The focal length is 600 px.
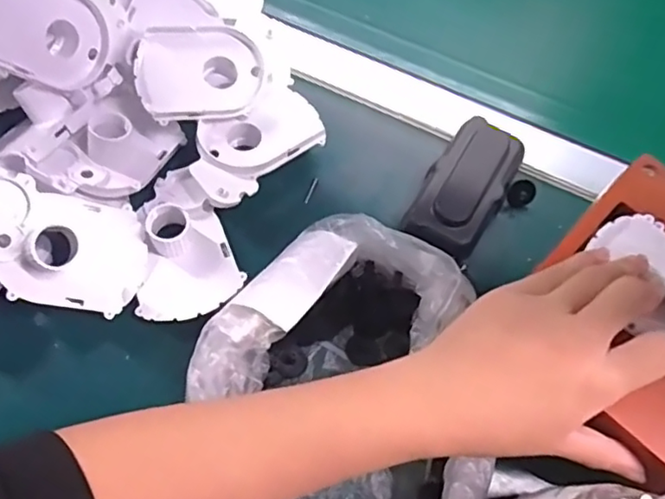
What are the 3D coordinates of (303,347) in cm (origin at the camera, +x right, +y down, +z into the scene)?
(-1.8, 6.1, 37.4)

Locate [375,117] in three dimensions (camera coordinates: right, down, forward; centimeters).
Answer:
(3.2, -9.8, 44.6)

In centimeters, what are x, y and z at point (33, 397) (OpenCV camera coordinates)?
(-18.5, 9.1, 35.6)

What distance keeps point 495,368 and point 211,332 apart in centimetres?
15.6

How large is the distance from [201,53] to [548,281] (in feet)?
0.86

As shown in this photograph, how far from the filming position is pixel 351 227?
376 millimetres

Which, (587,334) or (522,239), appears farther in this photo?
(522,239)

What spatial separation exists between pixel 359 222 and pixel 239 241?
0.08 m

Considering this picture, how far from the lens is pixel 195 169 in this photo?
391mm

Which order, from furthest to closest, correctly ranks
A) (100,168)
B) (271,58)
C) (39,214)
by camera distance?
(271,58)
(100,168)
(39,214)

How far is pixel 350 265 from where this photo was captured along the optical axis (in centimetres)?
36.8

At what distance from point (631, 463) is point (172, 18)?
39.0cm

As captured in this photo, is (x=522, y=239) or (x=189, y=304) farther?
(x=522, y=239)

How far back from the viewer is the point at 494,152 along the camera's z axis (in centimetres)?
41.8

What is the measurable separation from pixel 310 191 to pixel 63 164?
0.540ft

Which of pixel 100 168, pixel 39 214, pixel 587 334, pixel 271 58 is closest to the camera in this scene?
pixel 587 334

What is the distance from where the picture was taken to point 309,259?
1.194 feet

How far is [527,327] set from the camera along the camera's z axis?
11.54 inches

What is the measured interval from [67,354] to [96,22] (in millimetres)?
217

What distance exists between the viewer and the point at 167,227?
0.38 meters

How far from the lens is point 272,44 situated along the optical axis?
41.9 cm

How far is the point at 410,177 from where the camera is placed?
43.5 centimetres

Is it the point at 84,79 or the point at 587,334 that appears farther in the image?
the point at 84,79
